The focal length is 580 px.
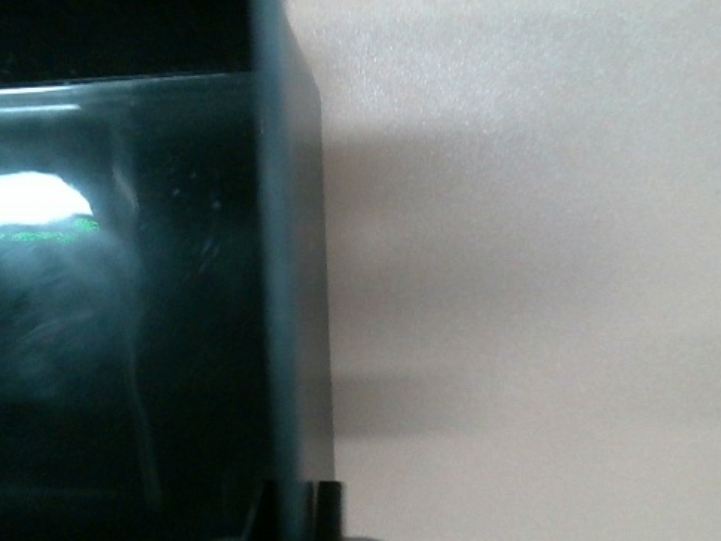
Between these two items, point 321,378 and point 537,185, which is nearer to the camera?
point 321,378

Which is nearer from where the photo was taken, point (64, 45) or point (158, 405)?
point (64, 45)

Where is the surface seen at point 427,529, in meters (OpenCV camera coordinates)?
(0.029, 0.114, 0.248)

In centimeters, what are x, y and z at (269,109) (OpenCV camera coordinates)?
(-1.5, -2.6, 9.5)

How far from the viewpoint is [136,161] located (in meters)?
0.20

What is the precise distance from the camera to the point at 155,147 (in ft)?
0.65

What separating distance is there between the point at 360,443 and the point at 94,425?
10.7cm

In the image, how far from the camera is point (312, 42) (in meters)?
0.20

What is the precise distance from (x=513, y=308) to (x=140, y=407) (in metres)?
0.15

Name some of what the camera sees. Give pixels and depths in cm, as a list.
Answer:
- box (83,318): 21.2 cm

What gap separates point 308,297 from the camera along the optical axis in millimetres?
141

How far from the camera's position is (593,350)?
8.86 inches

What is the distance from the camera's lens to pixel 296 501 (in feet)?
0.41

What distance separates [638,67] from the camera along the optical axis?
0.20m

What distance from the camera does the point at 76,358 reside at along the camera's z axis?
215 millimetres

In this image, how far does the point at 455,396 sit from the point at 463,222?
0.231ft

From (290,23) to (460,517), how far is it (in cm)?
20.8

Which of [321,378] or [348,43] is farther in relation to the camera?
[348,43]
